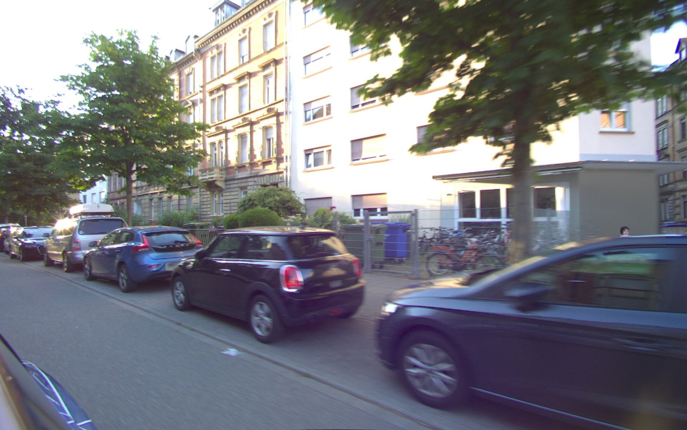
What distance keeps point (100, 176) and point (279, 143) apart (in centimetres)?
1250

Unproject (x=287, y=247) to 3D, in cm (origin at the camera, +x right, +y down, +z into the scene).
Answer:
(-65, 42, 457)

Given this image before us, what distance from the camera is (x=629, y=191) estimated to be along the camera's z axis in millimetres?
12504

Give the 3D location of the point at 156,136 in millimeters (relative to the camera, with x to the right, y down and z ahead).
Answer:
(-6442, -2666, 12650)

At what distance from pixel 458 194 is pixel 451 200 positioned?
398 millimetres

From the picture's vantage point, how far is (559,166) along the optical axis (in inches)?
478

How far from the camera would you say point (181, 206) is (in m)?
32.1

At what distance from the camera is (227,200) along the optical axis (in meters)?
27.1

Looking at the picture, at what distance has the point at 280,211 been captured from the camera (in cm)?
1838

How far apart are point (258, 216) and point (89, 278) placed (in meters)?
5.69

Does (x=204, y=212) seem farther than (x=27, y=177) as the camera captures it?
Yes

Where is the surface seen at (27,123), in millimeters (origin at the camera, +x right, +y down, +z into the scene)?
(-11932, -3370, 13710)

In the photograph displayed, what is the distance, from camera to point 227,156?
27238 millimetres

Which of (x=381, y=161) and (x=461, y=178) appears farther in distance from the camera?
(x=381, y=161)

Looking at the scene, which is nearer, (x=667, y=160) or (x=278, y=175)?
(x=667, y=160)

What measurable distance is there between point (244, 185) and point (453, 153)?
15499mm

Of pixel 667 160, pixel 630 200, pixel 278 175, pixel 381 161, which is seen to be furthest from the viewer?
pixel 278 175

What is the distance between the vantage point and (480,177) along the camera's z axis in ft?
45.0

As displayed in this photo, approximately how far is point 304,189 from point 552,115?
17971 mm

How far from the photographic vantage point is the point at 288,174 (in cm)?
2260

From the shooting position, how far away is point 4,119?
1310 cm

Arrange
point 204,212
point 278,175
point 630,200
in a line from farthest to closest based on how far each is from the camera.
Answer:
point 204,212 → point 278,175 → point 630,200

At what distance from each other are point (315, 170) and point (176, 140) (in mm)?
8554
